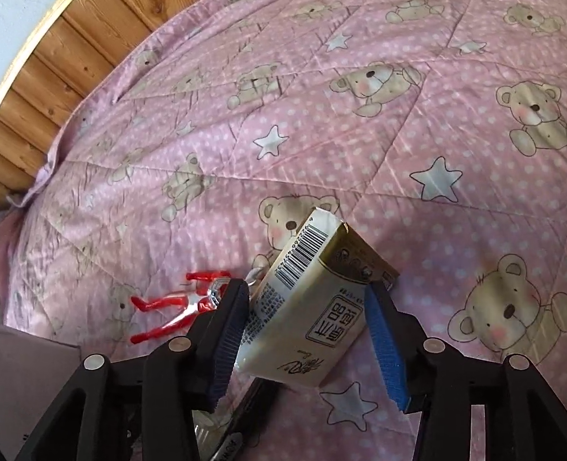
Tell me how far into the scene the spot at pixel [378, 127] sits, measured from the camera. (Unit: millimetres) Return JSON.
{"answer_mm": 180}
Tell me how far into the scene the spot at pixel [207, 249] sits, measured from the camera. (Unit: millimetres) Return JSON.
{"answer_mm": 207}
Tell me how far into the scene the spot at pixel [292, 213] sits, measured from the camera. (Unit: millimetres) Return JSON.
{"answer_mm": 184}
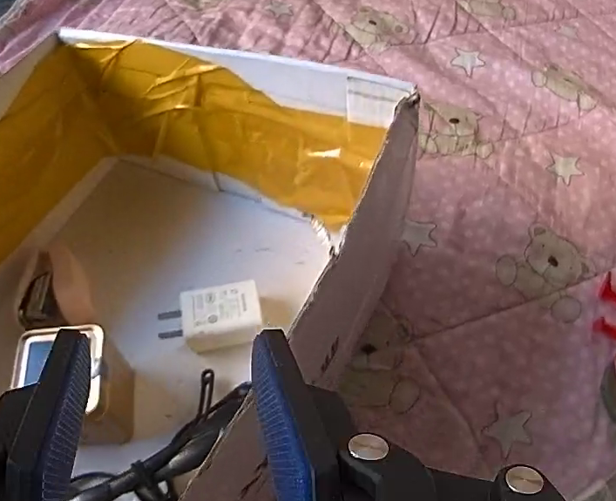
Tell me how far into the scene the spot at pixel [284, 383] sits, measured from the camera. (Unit: millimetres) Return JSON.
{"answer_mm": 102}
Tell me how far into the scene the spot at pixel [198, 30] sits, measured from the camera. (Unit: millimetres) Return JSON.
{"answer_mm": 441}
Tell me how far into the scene the spot at pixel [468, 186] sits, measured from the camera. (Unit: millimetres) Return JSON.
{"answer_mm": 343}
